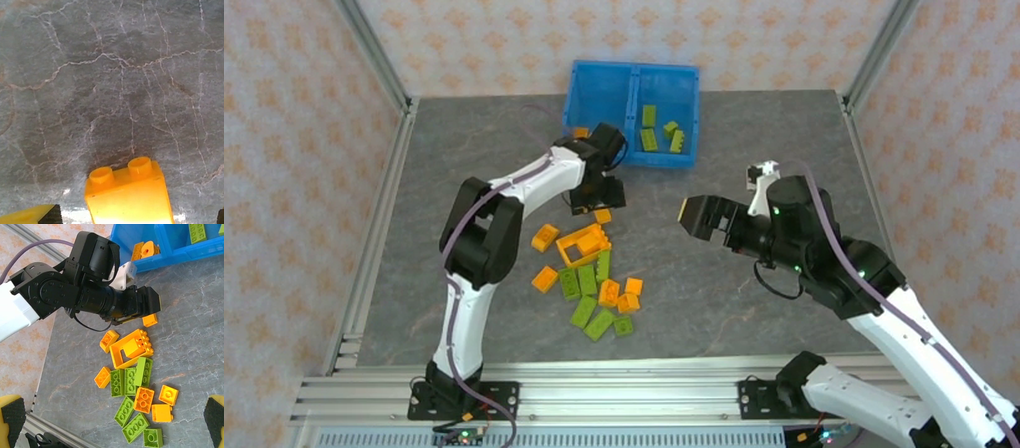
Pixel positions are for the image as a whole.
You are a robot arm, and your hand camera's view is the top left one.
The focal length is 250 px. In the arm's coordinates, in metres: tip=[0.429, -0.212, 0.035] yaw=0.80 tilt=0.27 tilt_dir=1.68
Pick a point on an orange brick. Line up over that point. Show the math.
Orange brick: pixel (131, 222)
Going straight down, the gripper lands at: (137, 210)
Error right in the picture ≈ -0.003 m
Error up in the picture ≈ -0.004 m
Picture right, in the arm's axes = (cos(yaw), sin(yaw)) = (cos(0.80), sin(0.80)) = (0.697, 0.717)
Picture up, in the arm's axes = (-sin(yaw), cos(yaw)) = (-0.717, 0.697)
Move = error right × picture right + error up × picture up = -0.003 × (0.697, 0.717) + (-0.004) × (-0.717, 0.697) = (0.001, -0.005) m
Goal = tip + move = (0.429, -0.212) + (0.001, -0.005) = (0.430, -0.217) m
Length of the move = √(0.001² + (-0.005)²) = 0.005 m
Already lined up (within 0.02 m)? 0.005 < 0.02, so yes
